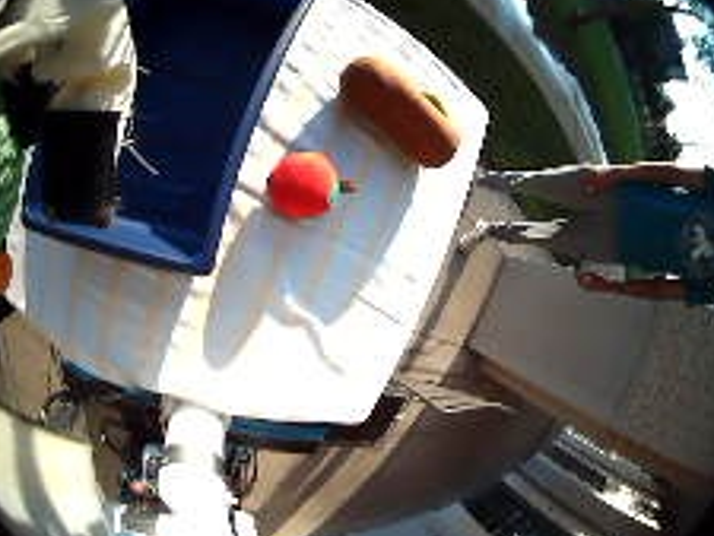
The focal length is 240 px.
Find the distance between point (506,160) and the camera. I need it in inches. Depth: 61.4 in.
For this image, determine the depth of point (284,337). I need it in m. Point (284,337) sits about 0.333 m away.
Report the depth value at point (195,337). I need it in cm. 27.8 cm, roughly.
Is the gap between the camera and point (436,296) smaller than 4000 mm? yes
